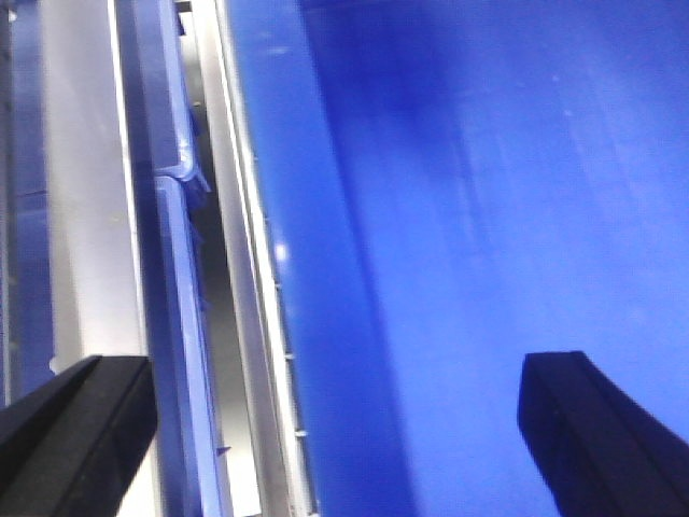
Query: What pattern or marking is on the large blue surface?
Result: Plain, with no clear pattern
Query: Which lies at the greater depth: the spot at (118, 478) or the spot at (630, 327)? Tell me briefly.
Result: The spot at (630, 327), by depth.
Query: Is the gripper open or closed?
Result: Open
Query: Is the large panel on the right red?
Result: No, the large panel on the right is blue.
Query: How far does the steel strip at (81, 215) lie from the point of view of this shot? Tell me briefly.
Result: It's about 24.1 centimetres away.
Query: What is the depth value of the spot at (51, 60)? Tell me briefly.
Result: The depth is 26.1 centimetres.
